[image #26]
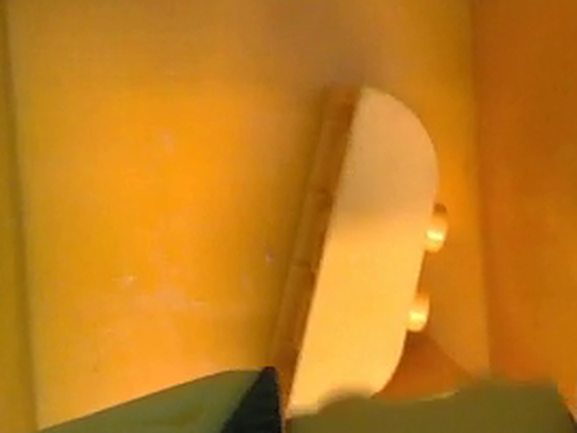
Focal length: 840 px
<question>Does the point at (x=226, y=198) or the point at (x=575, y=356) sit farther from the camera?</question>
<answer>point at (x=226, y=198)</answer>
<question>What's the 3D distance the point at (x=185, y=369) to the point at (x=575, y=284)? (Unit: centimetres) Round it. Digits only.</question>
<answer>8</answer>
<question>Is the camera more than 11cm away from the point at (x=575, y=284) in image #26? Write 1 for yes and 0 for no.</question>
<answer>1</answer>
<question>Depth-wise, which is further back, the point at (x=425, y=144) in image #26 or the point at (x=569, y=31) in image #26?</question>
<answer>point at (x=425, y=144) in image #26</answer>
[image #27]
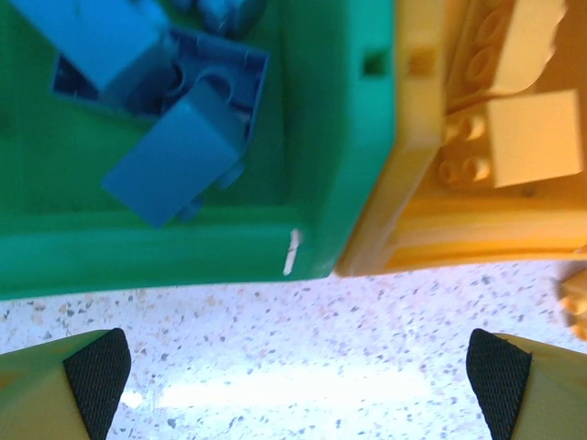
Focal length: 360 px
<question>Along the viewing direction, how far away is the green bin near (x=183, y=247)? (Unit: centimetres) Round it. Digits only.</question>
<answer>11</answer>
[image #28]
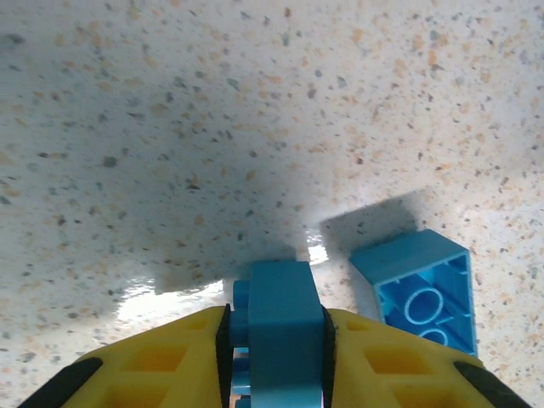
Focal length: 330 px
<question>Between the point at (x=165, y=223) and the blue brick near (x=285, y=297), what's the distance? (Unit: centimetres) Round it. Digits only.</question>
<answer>4</answer>
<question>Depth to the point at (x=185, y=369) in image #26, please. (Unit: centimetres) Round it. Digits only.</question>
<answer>19</answer>
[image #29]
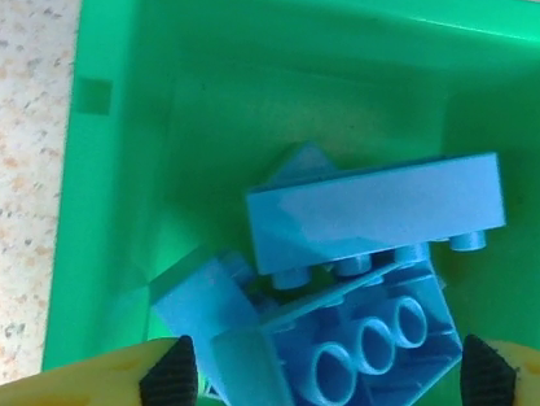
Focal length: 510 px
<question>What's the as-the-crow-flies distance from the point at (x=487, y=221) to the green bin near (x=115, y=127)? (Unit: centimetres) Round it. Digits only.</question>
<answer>9</answer>
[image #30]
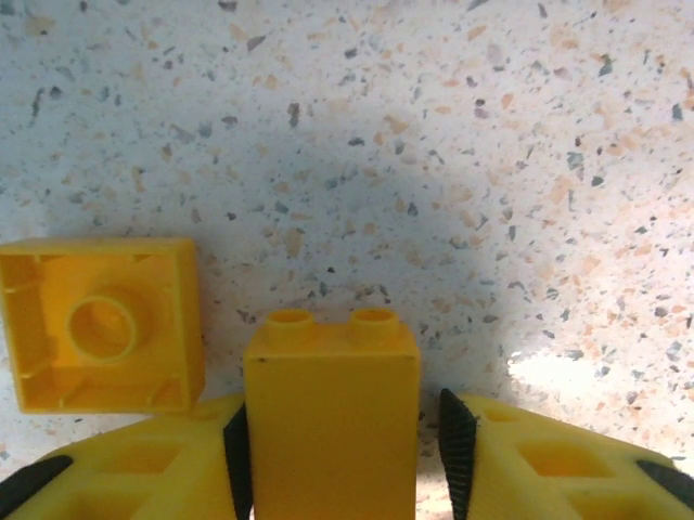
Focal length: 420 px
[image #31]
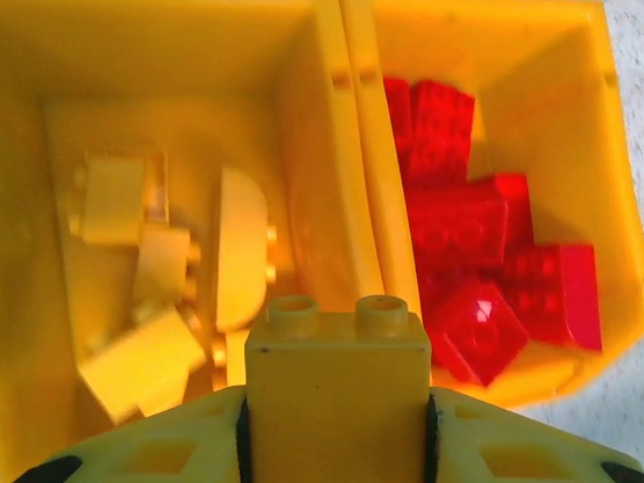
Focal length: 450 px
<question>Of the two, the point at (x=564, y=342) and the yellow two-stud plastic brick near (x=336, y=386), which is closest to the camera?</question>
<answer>yellow two-stud plastic brick near (x=336, y=386)</answer>
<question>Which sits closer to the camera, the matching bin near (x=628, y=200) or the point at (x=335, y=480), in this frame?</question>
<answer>point at (x=335, y=480)</answer>
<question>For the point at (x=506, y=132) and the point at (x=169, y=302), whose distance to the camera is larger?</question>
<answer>point at (x=506, y=132)</answer>
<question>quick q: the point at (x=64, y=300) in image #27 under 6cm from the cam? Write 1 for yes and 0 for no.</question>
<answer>0</answer>
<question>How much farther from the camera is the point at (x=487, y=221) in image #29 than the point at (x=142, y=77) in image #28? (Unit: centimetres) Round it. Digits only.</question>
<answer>3</answer>
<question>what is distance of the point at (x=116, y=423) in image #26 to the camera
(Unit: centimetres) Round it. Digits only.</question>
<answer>8</answer>
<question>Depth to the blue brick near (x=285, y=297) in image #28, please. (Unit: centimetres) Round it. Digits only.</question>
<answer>9</answer>
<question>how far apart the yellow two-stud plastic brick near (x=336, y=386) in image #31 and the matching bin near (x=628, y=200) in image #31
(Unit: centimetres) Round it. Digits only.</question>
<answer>17</answer>
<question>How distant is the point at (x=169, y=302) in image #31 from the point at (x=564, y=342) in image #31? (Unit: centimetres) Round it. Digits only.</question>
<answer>17</answer>
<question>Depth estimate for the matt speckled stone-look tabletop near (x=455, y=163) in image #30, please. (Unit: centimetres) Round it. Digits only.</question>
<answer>8</answer>
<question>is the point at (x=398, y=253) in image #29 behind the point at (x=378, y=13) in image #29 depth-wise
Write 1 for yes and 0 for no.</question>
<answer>1</answer>
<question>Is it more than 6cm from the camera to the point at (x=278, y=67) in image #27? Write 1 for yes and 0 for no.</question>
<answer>1</answer>
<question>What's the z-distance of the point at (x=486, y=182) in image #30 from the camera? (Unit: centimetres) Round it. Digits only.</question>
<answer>8</answer>
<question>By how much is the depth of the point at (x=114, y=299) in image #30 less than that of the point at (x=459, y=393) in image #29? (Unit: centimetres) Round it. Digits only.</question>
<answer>8</answer>
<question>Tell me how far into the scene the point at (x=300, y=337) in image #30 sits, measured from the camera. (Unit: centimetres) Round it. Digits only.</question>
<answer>8</answer>
